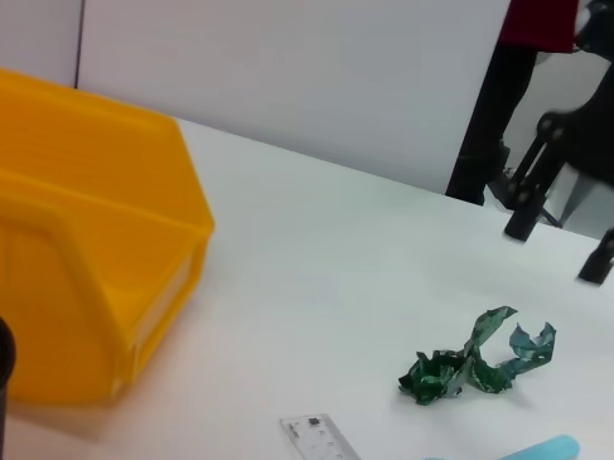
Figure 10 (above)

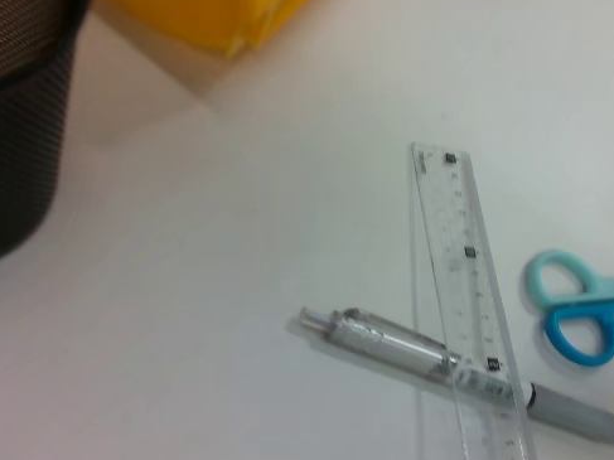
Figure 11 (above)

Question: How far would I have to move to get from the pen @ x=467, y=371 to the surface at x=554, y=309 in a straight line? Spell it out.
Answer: two inches

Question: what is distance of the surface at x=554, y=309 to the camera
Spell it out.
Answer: thirteen inches

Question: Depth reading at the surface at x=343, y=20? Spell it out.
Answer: fourteen inches

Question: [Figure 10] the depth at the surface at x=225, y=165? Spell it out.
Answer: twenty-eight inches

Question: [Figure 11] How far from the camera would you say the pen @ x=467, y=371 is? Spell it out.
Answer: eleven inches

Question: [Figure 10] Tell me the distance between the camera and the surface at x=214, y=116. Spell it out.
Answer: thirty-one inches

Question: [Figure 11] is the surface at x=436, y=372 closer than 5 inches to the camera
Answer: no

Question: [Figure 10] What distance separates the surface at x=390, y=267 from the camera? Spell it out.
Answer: twenty-four inches

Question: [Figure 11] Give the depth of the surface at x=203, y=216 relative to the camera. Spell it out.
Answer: twelve inches

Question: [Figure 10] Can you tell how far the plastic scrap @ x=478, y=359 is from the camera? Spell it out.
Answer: eighteen inches

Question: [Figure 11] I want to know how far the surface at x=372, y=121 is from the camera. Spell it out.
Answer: thirteen inches

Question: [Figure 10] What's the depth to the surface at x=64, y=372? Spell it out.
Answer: fourteen inches

